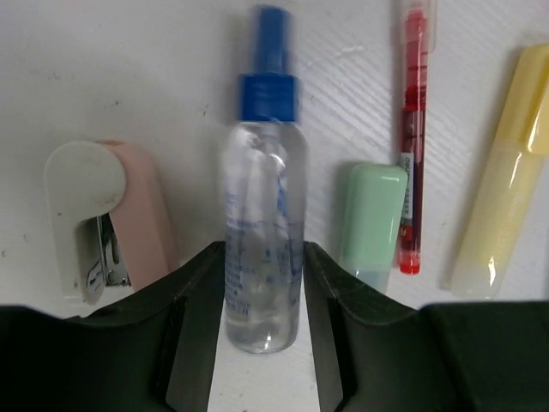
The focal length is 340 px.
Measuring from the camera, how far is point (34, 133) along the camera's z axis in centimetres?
13.0

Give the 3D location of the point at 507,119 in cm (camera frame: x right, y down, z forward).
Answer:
(10.1, -4.0, 14.6)

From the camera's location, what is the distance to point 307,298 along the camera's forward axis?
0.404ft

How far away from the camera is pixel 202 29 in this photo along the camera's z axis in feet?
0.419

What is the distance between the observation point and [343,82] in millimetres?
139

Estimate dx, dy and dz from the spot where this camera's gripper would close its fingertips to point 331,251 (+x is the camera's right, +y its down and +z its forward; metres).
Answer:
(0.032, 0.003, 0.009)

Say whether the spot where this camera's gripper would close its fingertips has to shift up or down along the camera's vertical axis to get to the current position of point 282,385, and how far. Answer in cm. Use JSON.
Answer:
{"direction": "down", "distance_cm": 7.6}

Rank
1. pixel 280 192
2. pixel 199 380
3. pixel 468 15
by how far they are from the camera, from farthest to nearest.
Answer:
pixel 468 15
pixel 280 192
pixel 199 380

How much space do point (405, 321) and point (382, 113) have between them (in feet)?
0.403

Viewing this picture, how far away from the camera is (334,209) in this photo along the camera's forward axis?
0.153 meters

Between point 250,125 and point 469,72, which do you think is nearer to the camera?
point 250,125

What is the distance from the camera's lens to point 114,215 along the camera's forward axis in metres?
0.117

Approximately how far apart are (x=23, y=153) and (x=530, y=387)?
16.4 cm

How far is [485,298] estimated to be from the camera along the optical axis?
169 mm

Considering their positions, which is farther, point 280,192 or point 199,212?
point 199,212

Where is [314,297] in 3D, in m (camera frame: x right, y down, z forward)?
(0.011, 0.026, 0.101)

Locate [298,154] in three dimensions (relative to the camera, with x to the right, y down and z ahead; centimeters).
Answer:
(0.8, -2.1, 12.2)

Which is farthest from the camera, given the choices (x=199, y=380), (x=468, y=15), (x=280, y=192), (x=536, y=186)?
(x=536, y=186)

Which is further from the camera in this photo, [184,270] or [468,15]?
[468,15]

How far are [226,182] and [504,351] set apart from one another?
0.101m

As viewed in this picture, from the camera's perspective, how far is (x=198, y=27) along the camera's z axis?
127mm

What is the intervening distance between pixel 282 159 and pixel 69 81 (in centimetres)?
8.7

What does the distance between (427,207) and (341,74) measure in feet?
0.242

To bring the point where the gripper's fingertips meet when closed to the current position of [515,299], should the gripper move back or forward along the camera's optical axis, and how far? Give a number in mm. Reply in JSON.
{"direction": "forward", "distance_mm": 30}

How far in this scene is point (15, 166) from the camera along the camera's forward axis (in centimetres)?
13.2

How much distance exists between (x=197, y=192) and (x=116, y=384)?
97mm

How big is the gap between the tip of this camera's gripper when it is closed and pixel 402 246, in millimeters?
66
